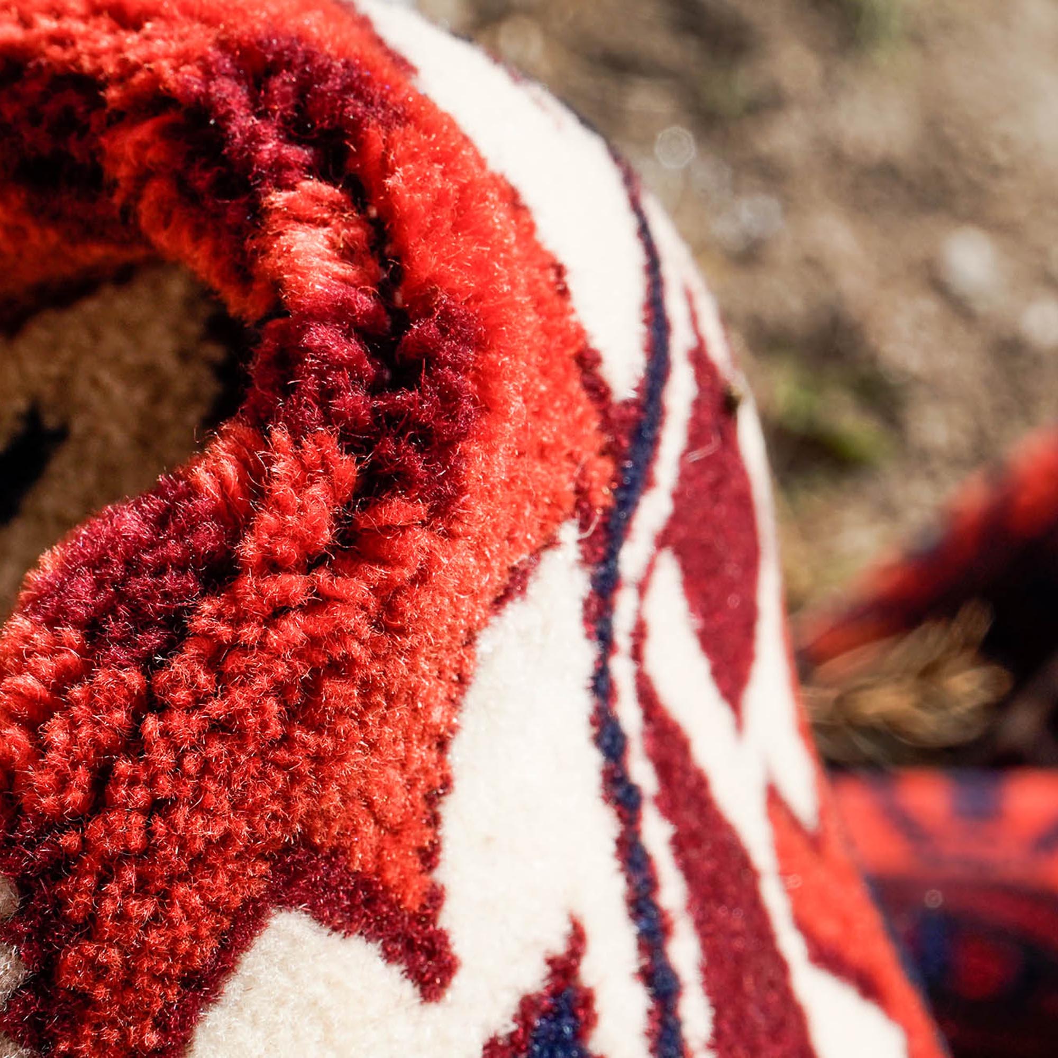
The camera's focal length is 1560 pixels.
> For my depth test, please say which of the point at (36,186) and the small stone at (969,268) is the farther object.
The small stone at (969,268).
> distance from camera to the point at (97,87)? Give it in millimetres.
172 millimetres.
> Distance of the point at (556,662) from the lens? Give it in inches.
6.9 inches.
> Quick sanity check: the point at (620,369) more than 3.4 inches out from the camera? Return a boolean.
True
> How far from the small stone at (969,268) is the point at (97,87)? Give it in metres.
0.245 metres.
